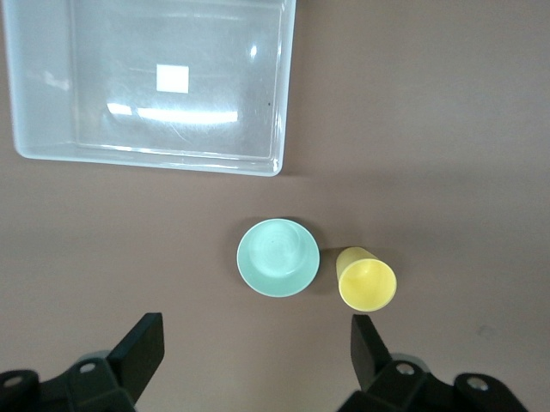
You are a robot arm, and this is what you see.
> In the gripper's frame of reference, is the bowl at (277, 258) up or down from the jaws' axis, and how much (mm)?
Down 47 mm.
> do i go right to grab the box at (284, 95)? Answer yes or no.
Yes.
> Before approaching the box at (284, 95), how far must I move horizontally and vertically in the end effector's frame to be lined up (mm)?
Right 17 mm and up 176 mm.
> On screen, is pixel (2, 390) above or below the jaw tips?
Below.
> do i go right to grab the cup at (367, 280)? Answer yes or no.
Yes.
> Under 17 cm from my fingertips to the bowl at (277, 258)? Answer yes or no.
No.
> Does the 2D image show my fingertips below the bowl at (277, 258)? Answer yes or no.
Yes.
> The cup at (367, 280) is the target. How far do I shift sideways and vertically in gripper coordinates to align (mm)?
Right 141 mm and down 69 mm.
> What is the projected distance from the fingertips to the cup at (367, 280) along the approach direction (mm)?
318 mm.
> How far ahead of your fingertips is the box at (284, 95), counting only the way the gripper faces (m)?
0.243 m.
